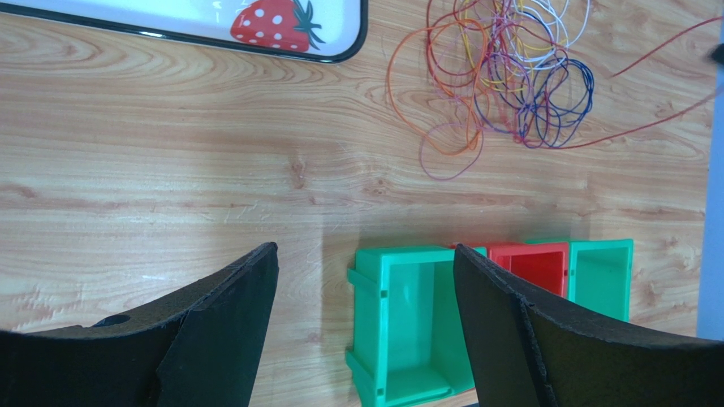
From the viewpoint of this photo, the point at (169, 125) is 31.5 centimeters away.
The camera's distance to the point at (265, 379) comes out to 36.1 centimeters.
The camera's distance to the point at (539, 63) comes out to 48.7 centimeters.
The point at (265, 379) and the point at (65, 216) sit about 22.6 centimeters from each other.
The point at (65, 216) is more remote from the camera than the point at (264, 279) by 16.1 centimeters.
